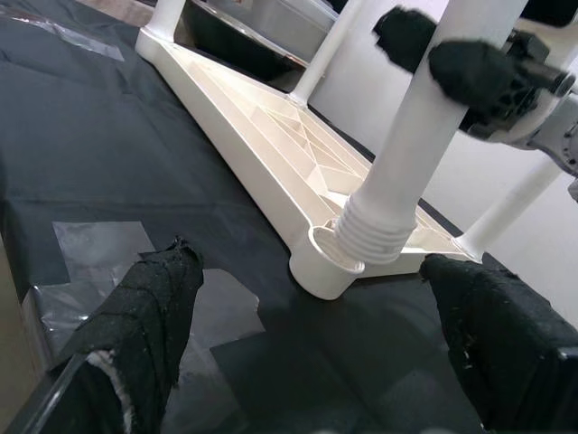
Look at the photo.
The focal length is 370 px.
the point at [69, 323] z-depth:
17.3 centimeters.
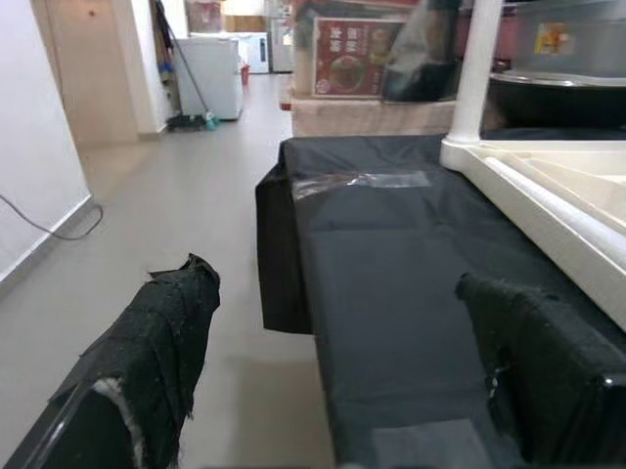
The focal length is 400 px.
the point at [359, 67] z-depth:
103.8 centimeters.
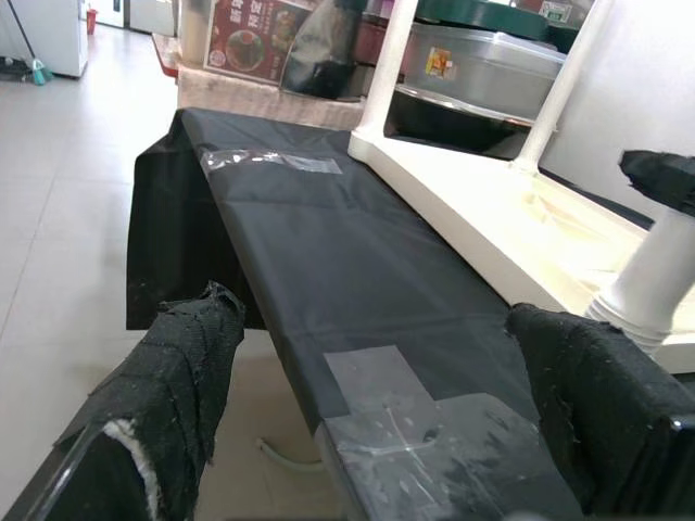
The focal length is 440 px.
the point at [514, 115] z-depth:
96.6 centimeters.
